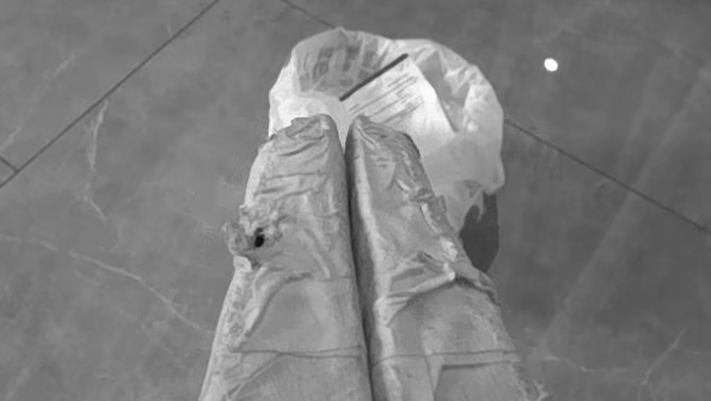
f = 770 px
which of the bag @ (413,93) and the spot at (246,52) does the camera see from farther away the spot at (246,52)
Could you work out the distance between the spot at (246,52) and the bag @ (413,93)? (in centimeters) 31.0 cm
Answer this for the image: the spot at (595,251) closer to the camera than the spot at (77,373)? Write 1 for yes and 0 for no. 0
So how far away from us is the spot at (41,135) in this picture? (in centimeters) 88.1 cm
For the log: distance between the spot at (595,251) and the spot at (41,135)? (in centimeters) 64.3 cm
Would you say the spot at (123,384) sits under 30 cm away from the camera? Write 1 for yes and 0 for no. 0
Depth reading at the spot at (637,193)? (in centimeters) 92.2 cm
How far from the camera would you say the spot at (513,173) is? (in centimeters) 91.9 cm
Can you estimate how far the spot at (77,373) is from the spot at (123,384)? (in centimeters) 4.7 cm
